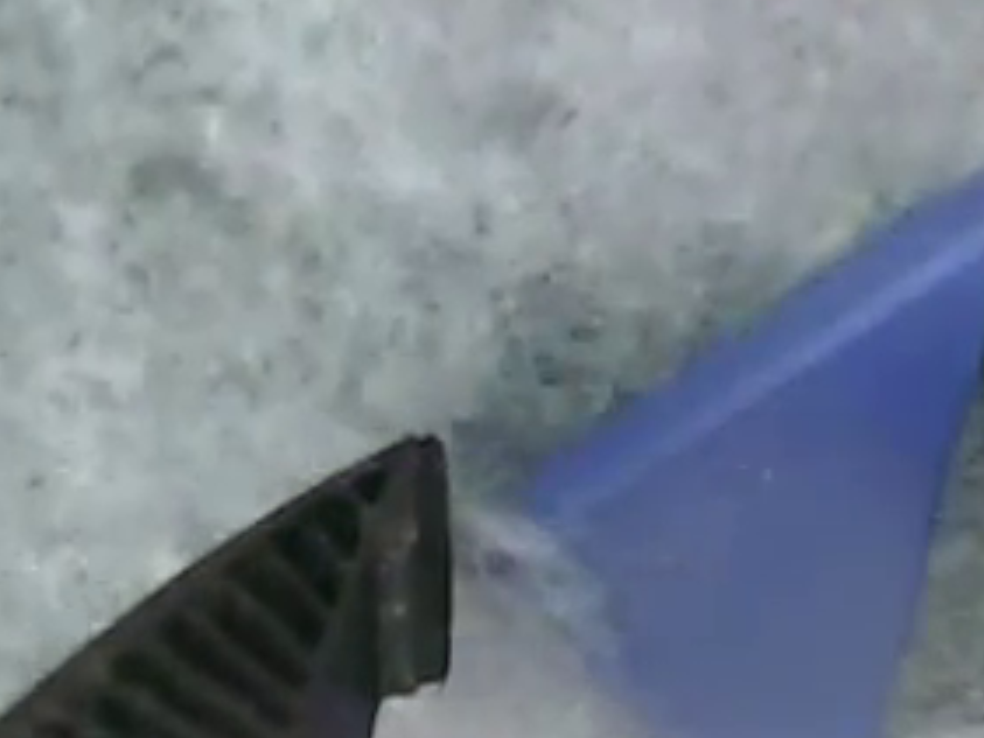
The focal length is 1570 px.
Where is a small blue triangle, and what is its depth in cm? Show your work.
Location: (751, 515)
Opposite edges: (569, 449), (927, 545)
Apparent size = √((927 − 569)² + (545 − 449)²) = 371 px
Actual size ≈ 2.7 cm
Depth = focal length × actual size / apparent size = 1570 × 2.7 / 371 = 11.4 cm
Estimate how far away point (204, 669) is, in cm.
9.9
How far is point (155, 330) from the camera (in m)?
0.116
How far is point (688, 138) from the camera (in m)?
0.109
